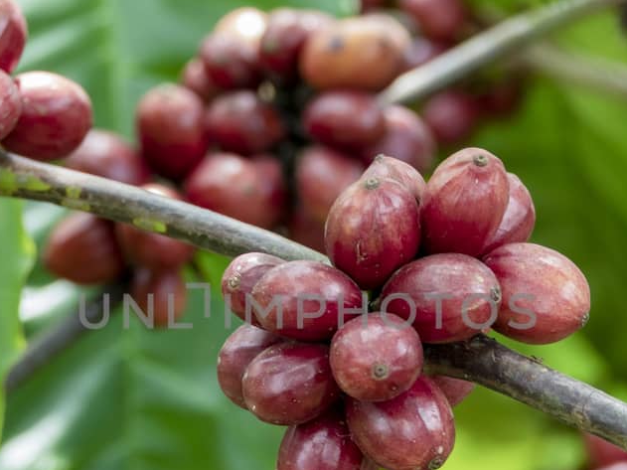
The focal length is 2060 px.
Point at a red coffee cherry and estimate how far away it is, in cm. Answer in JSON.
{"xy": [443, 298], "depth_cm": 21.7}
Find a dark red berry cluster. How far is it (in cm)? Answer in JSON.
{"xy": [389, 324], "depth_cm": 21.6}
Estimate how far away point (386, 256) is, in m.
0.226
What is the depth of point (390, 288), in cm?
22.6
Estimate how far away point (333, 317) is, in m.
0.221
